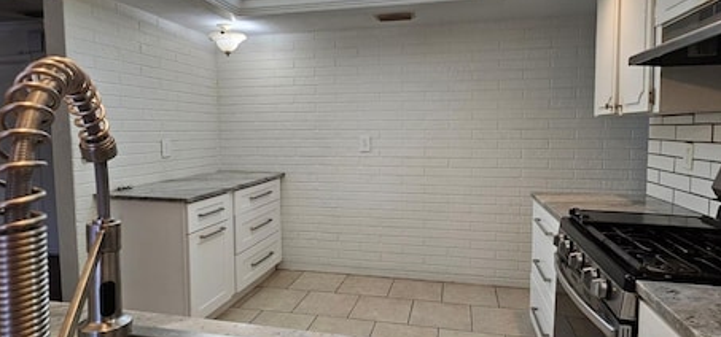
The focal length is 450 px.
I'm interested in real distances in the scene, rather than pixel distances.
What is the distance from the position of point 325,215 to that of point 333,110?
907mm

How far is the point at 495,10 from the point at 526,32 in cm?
39

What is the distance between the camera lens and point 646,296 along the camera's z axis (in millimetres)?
1166

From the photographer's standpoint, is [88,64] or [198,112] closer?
[88,64]

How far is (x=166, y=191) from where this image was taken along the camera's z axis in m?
2.80

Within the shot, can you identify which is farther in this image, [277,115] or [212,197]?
[277,115]

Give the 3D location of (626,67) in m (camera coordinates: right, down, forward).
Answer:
(1.28, -0.49, 2.19)

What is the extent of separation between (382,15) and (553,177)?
5.78 feet

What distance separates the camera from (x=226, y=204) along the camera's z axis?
3.01m

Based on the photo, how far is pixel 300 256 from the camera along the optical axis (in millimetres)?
3991

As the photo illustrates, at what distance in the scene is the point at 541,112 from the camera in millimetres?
3410

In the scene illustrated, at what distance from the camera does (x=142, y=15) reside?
3119 mm

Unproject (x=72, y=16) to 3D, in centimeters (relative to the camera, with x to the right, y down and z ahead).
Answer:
(-165, -87, 255)

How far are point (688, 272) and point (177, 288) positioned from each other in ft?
8.05

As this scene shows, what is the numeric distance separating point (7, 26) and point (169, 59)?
1.70 m

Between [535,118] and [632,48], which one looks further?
[535,118]

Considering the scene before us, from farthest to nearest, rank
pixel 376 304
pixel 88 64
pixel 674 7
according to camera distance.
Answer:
pixel 376 304, pixel 88 64, pixel 674 7

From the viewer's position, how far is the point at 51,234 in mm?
4050

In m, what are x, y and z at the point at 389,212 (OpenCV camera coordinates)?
(0.24, 0.37, 3.78)

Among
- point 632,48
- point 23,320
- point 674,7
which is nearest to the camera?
point 23,320

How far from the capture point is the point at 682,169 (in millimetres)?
2226

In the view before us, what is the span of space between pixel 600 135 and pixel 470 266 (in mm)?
1392

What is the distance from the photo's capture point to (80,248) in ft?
8.67
